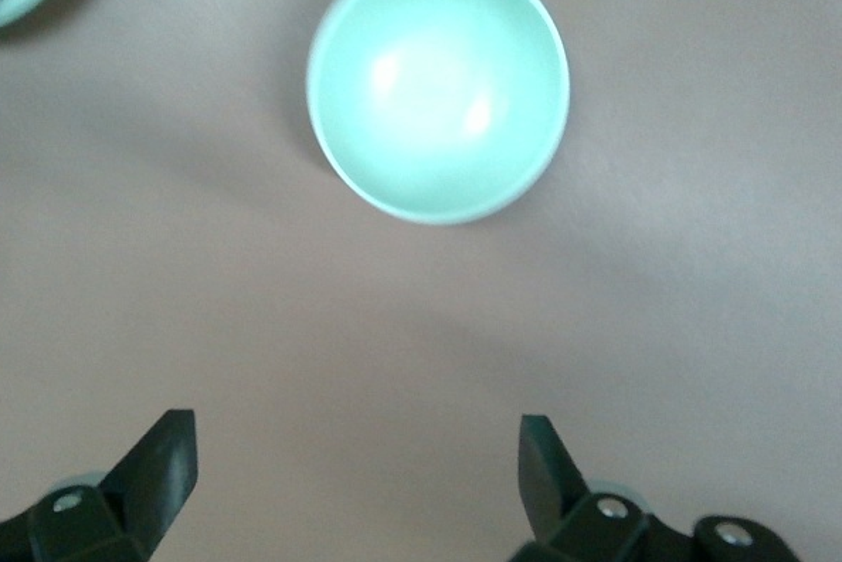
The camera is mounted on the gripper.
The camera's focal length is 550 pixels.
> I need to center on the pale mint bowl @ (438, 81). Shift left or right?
Easy: right.
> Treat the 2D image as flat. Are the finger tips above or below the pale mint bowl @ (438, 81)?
In the 2D image, the finger tips are below the pale mint bowl @ (438, 81).
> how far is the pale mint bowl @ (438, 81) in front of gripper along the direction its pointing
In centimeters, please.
Looks like 18 cm.
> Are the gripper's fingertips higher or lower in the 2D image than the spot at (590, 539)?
The gripper's fingertips are higher in the 2D image.
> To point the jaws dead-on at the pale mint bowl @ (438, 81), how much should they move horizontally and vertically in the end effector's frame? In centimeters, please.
Move the gripper 4 cm to the right and 14 cm up.
